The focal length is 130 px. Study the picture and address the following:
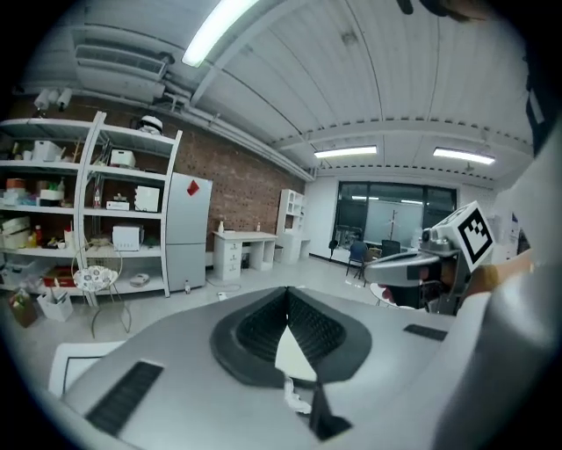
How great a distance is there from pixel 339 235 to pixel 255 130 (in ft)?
12.273

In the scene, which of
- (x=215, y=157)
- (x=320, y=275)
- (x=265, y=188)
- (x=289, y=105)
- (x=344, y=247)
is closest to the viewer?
(x=289, y=105)

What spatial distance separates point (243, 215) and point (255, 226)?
41.4 cm

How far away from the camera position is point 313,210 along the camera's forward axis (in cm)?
430.4

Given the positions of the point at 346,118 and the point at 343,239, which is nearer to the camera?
the point at 346,118

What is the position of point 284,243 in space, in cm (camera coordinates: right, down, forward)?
(-1.3, 49.6, 338.4)

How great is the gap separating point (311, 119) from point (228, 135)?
148.6cm

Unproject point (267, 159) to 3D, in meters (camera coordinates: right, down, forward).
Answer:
(-0.426, -1.594, 3.079)

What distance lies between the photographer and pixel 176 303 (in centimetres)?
118.6

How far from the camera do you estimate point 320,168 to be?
406.0 cm

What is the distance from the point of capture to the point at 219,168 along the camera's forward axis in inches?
86.64

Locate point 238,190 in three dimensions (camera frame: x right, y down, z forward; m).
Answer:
(-0.952, -0.693, 2.608)

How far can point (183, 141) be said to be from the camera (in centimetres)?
162.5

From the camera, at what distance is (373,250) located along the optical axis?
9.641ft

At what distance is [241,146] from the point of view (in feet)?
8.060

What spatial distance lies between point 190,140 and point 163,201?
1283mm

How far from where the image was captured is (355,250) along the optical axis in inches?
120.79

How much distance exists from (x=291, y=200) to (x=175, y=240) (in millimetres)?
2806

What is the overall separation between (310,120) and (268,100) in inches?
31.49

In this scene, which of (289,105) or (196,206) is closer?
(196,206)

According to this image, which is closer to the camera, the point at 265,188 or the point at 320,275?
the point at 320,275

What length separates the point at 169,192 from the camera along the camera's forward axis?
1220mm

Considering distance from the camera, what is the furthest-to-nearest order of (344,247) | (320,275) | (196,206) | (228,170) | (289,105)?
1. (344,247)
2. (320,275)
3. (228,170)
4. (289,105)
5. (196,206)
